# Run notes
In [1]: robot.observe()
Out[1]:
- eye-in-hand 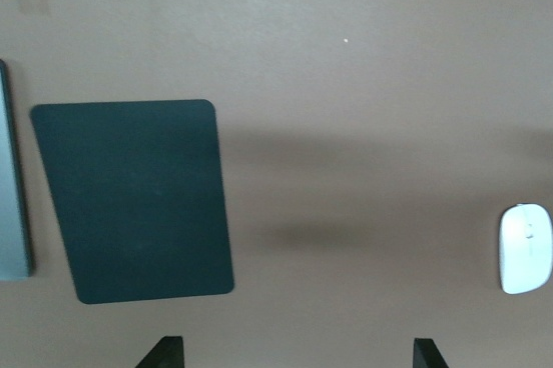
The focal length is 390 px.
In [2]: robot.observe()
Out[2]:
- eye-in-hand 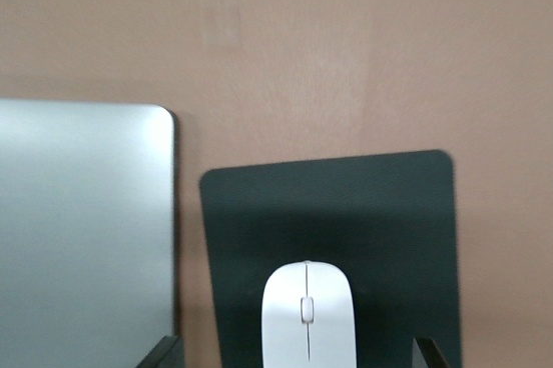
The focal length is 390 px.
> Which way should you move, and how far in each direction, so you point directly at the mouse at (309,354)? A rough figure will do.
1 millimeter to the right / 35 millimeters down
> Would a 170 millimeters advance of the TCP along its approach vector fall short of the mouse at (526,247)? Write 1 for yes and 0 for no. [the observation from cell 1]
1
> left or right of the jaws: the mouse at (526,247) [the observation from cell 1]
right
